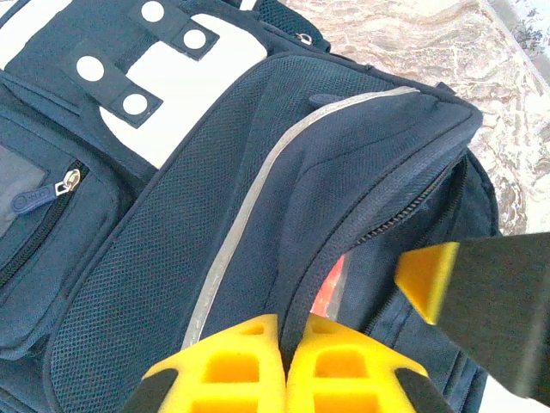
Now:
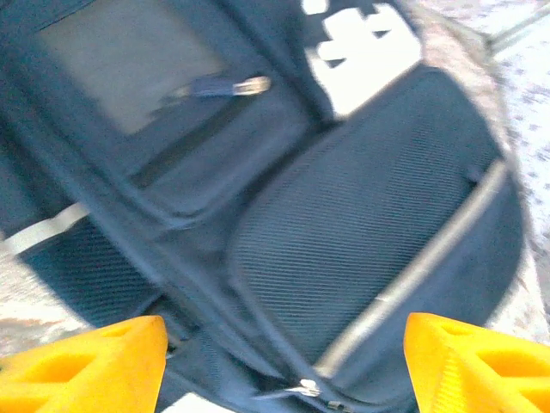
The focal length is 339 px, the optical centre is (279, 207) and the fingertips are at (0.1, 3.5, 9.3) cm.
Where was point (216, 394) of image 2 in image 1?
out of view
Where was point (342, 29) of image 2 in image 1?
[151, 71]
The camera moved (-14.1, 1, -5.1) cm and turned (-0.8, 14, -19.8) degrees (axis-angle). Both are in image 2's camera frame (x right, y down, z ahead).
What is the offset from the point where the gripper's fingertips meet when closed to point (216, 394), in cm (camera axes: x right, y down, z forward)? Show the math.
In image 1: out of view, so can't triangulate
Estimated depth: about 22.3 cm
Right of the camera: about -4.2 cm
Down from the camera: about 12.5 cm
Offset = (right, down, depth) - fingertips = (-4.2, 12.5, 22.3) - (0.1, 3.5, 9.3) = (-4.3, 9.0, 13.0) cm
Between the fingers? no
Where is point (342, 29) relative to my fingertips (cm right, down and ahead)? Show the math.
In image 1: (151, 71)
Lens distortion: small
Corrected for the turn = (151, 71) rotated by (0.8, -14, 19.8) degrees = (110, -5)
Parallax in x = 110 - 342 = -232 px
Pixels from centre = 110 - 279 = -169 px
Depth = (focal length * move right - pixels from centre * move ahead) / parallax = (339 * (-14.1) - (-169) * (-5.1)) / (-232) = (-4779.9 - 861.9) / (-232) = -5641.8 / (-232) = 24.3 cm
Right of the camera: about 4.6 cm
Down from the camera: about -12.9 cm
Offset = (right, down, depth) - fingertips = (4.6, -12.9, 24.3) - (0.1, 3.5, 9.3) = (4.5, -16.4, 15.0) cm
Between the fingers? no
